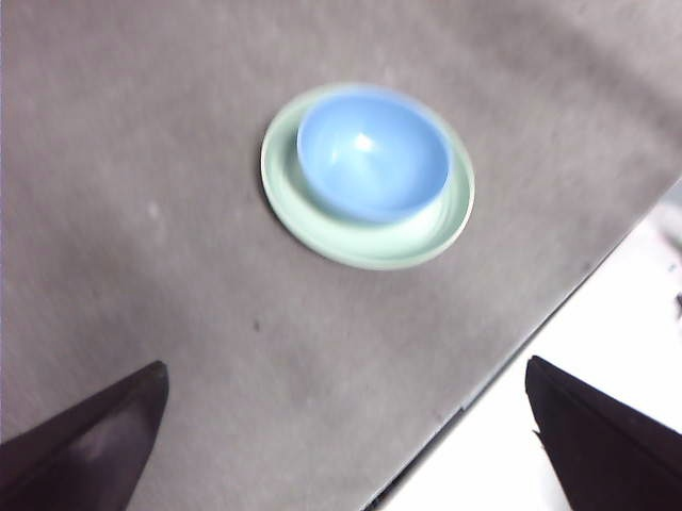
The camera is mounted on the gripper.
dist the bowl at [372, 154] to the plate at [425, 235]:
3.8 inches.
breadth of the bowl at [372, 154]:
5.3 inches.
